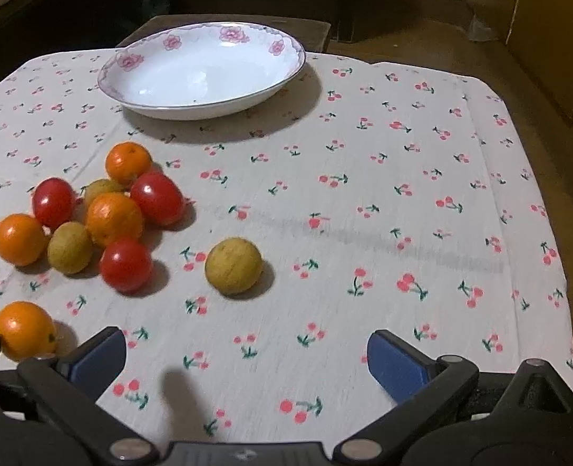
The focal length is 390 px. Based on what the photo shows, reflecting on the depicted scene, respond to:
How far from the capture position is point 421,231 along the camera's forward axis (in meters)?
0.24

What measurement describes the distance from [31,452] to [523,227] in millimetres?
285

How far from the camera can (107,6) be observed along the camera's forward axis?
2.322 feet

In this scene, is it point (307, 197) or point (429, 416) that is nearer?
point (429, 416)

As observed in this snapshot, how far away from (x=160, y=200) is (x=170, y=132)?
102mm

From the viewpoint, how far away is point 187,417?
162mm

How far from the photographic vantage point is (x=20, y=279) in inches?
7.91

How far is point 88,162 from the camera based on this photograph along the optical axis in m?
0.27

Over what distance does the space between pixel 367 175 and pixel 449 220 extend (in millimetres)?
66

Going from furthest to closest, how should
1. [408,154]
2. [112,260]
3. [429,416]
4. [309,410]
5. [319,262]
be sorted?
1. [408,154]
2. [319,262]
3. [112,260]
4. [309,410]
5. [429,416]

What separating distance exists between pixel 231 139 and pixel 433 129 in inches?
6.58

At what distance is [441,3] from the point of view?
1.21 meters

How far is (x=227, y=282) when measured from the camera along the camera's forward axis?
0.630 feet

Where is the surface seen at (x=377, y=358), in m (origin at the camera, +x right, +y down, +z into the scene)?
(0.033, 0.044, 0.131)

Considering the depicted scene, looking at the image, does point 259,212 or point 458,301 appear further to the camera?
point 259,212

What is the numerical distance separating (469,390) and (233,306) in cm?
14.2

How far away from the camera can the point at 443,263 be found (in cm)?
22.0

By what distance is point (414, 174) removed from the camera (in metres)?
0.27

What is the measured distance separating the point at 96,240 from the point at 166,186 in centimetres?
5.3

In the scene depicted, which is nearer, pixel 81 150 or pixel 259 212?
pixel 259 212

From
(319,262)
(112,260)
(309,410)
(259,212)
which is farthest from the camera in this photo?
(259,212)

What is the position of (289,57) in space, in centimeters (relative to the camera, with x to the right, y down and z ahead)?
(0.6, -16.1, 33.7)

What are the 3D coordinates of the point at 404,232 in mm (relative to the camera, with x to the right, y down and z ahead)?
(73, -1, 235)
